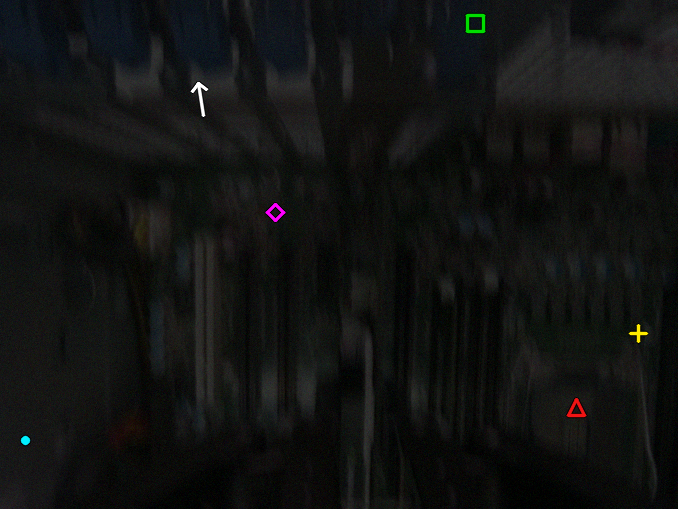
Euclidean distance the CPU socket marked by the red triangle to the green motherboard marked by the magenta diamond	19.2 centimeters
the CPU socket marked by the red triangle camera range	22.2 centimeters
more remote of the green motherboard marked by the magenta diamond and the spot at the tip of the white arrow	the green motherboard marked by the magenta diamond
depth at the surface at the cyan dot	14.7 centimeters
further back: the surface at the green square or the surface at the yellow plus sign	the surface at the yellow plus sign
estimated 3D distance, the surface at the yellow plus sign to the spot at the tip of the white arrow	24.3 centimeters
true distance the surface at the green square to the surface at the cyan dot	19.2 centimeters
